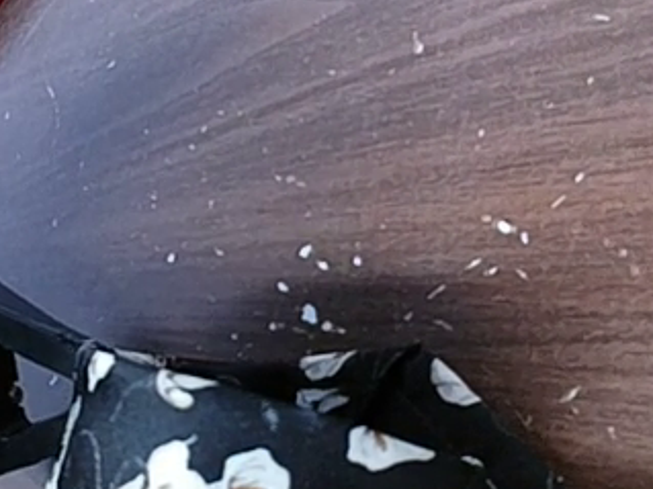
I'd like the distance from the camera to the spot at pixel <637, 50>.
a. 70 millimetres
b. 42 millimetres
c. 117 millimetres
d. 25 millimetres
c. 117 millimetres
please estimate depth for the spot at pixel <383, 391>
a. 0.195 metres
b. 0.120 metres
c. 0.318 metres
b. 0.120 metres
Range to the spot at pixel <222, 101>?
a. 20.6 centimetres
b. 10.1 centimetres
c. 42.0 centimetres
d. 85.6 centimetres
a. 20.6 centimetres
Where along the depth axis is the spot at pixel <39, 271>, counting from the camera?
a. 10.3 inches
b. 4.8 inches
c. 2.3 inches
a. 10.3 inches
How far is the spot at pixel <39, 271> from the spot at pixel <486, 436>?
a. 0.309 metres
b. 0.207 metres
b. 0.207 metres
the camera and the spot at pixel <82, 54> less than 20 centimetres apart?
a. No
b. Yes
a. No
